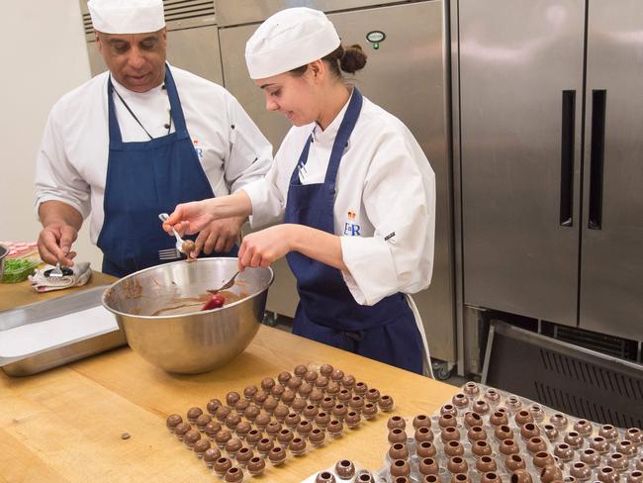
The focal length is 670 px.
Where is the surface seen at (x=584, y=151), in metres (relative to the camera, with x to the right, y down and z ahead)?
(1.00, -0.34, 2.56)

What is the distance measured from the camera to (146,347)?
1446 millimetres

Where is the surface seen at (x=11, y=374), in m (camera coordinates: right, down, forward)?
(-0.73, 0.31, 1.58)

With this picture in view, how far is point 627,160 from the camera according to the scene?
2.49m

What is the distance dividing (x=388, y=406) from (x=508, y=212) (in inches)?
67.9

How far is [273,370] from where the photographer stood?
60.3 inches

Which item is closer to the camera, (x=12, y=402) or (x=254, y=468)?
(x=254, y=468)

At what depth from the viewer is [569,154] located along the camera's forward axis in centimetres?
260

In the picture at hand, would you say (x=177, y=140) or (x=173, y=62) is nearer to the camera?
(x=177, y=140)

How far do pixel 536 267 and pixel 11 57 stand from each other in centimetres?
342

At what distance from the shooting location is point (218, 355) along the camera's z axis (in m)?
1.48

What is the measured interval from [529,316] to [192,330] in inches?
75.3

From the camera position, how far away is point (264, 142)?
248cm

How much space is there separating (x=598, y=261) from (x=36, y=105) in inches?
139

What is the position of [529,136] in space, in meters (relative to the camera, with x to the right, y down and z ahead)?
(0.84, -0.42, 2.70)

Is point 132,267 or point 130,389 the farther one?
point 132,267

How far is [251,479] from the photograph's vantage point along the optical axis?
1148 millimetres

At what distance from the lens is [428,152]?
299cm

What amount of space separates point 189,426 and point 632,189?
194cm

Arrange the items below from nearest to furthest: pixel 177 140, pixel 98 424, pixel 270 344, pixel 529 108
1. pixel 98 424
2. pixel 270 344
3. pixel 177 140
4. pixel 529 108

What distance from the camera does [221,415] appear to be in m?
1.31

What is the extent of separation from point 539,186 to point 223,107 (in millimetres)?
1304

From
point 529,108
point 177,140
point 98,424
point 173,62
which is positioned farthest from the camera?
point 173,62
